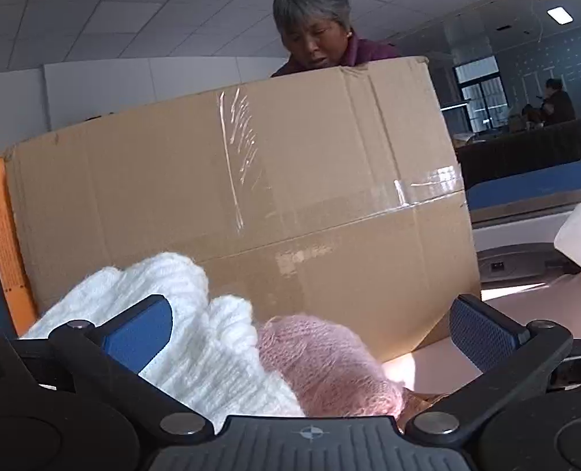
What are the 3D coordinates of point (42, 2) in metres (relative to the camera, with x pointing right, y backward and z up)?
(-1.787, -2.353, 1.591)

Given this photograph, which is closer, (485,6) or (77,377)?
(77,377)

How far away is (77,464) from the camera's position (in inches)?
1.82

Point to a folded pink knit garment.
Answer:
(322, 359)

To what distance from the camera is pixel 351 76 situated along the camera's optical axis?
0.374 meters

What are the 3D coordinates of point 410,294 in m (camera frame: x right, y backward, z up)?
(0.109, -0.384, -0.055)

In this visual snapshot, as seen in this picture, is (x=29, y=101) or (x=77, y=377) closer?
(x=77, y=377)

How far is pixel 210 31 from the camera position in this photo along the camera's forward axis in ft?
12.978

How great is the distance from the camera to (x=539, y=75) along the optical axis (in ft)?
16.655

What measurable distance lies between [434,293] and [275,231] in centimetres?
16.0

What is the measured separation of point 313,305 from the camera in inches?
14.59

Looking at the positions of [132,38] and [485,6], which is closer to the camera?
[132,38]

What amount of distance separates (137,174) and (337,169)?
6.77 inches

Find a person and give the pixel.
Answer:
(317,25)

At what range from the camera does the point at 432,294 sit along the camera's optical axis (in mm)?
388

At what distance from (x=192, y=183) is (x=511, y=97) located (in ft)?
20.041

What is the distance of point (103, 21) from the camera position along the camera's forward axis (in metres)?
2.999

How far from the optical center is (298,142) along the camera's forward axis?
1.208 ft

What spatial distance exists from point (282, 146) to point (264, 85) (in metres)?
0.057

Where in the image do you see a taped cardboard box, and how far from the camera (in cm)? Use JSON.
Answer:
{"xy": [242, 215], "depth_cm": 36.1}
